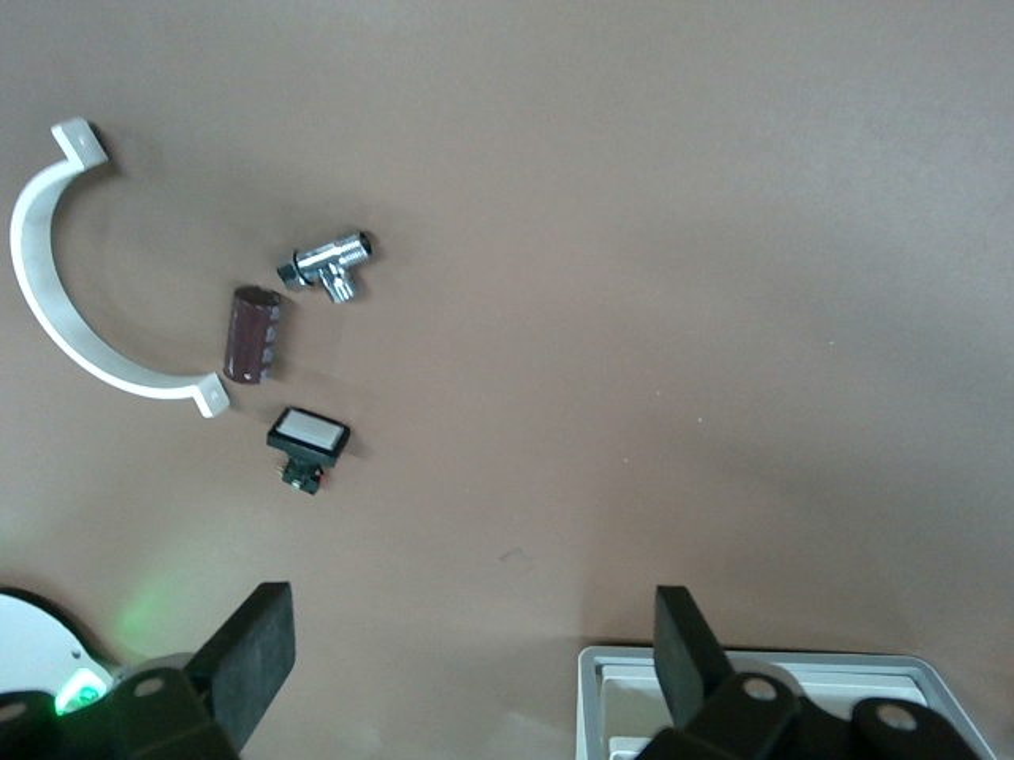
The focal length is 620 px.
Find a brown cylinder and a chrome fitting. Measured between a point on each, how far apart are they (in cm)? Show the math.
Brown cylinder: pixel (255, 333), depth ≈ 40.0 cm
Chrome fitting: pixel (328, 263), depth ≈ 37.8 cm
Offset in the image plane ≈ 6.8 cm
Depth offset = 40.0 − 37.8 = 2.2 cm
Distance = √(offset in the image plane² + depth offset²) = √(6.8² + 2.2²) = 7.1 cm
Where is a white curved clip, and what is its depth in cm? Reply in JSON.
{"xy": [57, 315], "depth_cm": 41.9}
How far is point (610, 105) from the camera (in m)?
0.344
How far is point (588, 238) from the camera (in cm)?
37.7
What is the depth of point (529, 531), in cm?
47.9
